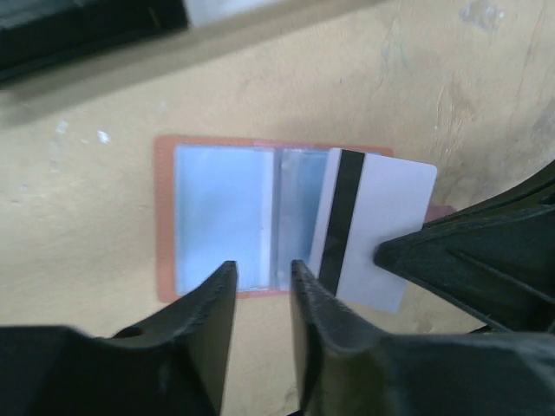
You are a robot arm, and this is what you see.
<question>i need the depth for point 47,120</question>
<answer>Point 47,120 lies at roughly 7.4 inches from the camera.</answer>
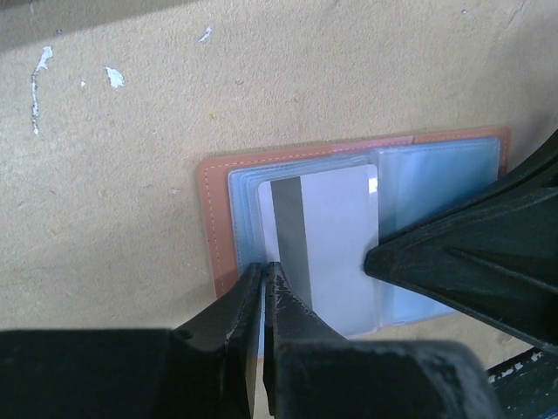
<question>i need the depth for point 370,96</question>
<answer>Point 370,96 lies at roughly 5.9 inches from the camera.</answer>
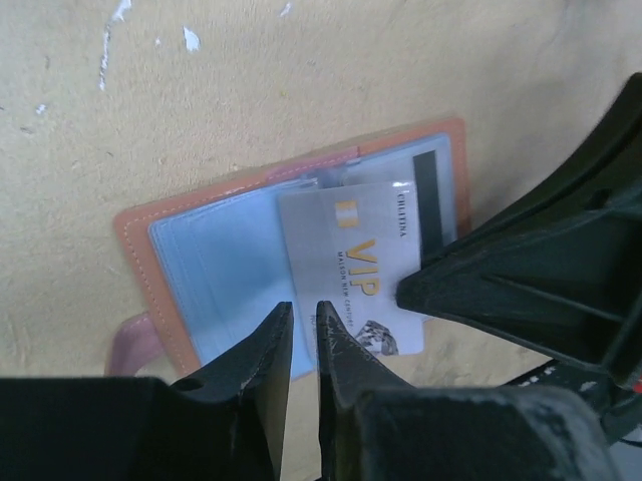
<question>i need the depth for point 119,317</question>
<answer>Point 119,317 lies at roughly 6.0 inches from the camera.</answer>
